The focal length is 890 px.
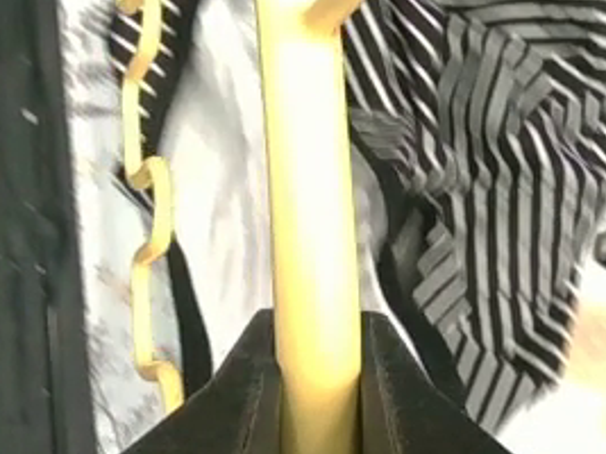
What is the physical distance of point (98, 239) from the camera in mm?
412

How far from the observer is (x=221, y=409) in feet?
0.32

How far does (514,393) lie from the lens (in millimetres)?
390

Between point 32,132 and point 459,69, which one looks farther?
point 32,132

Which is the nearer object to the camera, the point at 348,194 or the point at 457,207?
the point at 348,194

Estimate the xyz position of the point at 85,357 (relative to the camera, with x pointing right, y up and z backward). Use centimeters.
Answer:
(-9.8, -5.9, -40.5)

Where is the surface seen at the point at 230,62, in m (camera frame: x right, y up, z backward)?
(-0.029, 0.067, -0.363)

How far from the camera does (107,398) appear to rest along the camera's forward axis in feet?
1.32

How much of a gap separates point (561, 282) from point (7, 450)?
0.26 m

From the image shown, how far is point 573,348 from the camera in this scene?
0.42 meters

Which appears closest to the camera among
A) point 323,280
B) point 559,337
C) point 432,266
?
point 323,280

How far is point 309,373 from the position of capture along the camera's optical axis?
11.1 cm

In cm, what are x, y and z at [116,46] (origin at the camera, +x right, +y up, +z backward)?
(-8.0, 7.8, -38.9)

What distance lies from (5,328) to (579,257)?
0.851ft

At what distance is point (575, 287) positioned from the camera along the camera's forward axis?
1.336 feet

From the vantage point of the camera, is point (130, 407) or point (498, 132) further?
point (130, 407)

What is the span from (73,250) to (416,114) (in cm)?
16.8

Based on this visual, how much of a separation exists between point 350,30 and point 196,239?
0.11 meters

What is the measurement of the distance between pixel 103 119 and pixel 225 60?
83 millimetres

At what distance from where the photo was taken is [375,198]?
295mm

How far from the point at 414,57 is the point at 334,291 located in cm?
28.2

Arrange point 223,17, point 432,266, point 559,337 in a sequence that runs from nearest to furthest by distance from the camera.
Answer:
point 432,266 < point 223,17 < point 559,337

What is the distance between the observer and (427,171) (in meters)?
0.34
